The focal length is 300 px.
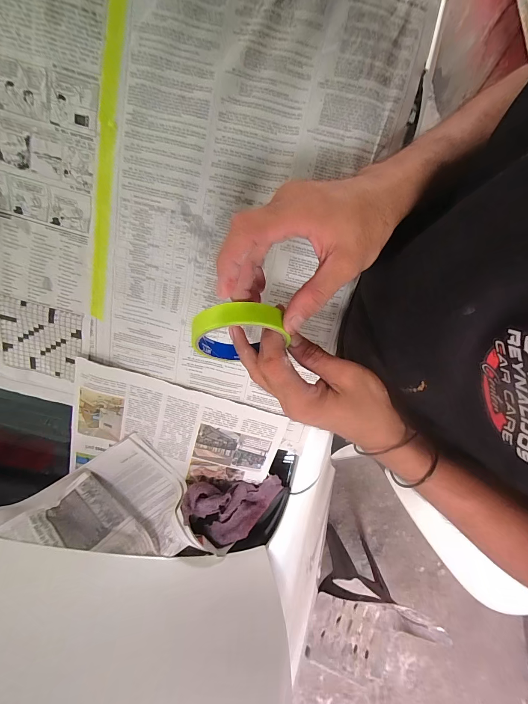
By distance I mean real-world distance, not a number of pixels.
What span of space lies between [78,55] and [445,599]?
2417 millimetres

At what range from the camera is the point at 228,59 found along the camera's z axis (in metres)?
0.310

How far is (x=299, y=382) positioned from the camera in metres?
0.245

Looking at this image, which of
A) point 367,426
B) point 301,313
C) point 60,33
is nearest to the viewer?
point 301,313

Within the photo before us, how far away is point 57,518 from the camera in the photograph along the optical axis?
1.488ft

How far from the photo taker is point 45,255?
374mm

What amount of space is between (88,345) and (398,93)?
1.550 ft

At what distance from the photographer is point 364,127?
315 mm

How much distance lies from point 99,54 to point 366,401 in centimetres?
43.8

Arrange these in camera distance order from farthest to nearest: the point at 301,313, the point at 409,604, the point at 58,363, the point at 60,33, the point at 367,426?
the point at 409,604 → the point at 58,363 → the point at 60,33 → the point at 367,426 → the point at 301,313

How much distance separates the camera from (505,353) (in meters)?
0.190

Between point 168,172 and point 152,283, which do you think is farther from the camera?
point 152,283

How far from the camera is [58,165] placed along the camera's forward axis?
34.3cm

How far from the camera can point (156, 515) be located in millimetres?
486

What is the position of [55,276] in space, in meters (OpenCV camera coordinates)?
(-0.263, -0.095, 0.380)

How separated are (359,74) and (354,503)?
1911mm

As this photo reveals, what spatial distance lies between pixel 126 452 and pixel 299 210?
443 mm

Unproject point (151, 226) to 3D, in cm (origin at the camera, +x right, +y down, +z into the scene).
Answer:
(-13.5, -15.0, 35.9)

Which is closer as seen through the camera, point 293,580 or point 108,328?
point 108,328

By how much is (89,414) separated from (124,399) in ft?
0.197

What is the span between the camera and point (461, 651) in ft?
4.944

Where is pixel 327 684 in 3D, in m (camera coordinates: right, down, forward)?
(0.327, 1.697, 1.484)

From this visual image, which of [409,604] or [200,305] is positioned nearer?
[200,305]
